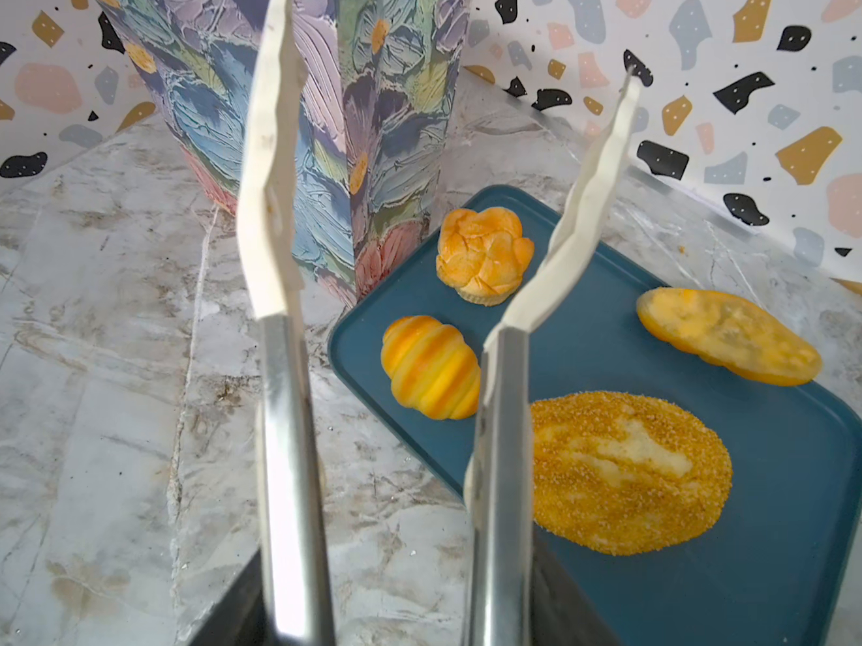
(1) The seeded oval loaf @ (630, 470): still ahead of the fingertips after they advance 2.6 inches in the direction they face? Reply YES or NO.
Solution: YES
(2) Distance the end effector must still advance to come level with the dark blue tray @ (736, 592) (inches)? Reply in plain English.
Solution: The dark blue tray @ (736, 592): 4.7 inches.
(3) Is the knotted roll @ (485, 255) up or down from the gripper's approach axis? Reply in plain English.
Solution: The gripper should go down.
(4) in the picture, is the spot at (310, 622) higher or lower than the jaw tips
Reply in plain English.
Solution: In the picture, the spot at (310, 622) appears lower than the jaw tips.
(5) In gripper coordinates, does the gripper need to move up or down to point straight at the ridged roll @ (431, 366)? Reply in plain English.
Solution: Shift down.
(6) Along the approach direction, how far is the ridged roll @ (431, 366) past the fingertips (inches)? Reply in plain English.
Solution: 8.1 inches more.
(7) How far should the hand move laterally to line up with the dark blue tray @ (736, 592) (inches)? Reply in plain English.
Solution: It's 9.0 inches right.
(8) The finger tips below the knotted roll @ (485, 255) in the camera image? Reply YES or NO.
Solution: YES.
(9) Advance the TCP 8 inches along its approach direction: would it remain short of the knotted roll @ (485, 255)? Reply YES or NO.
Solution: YES
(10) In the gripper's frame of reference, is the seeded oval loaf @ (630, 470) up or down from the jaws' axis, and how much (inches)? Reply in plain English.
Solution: Go 4.8 inches down.
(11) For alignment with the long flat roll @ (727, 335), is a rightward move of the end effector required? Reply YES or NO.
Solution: YES
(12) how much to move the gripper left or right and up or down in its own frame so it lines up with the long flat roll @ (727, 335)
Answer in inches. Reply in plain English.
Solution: Go 10.5 inches right and 3.7 inches down.
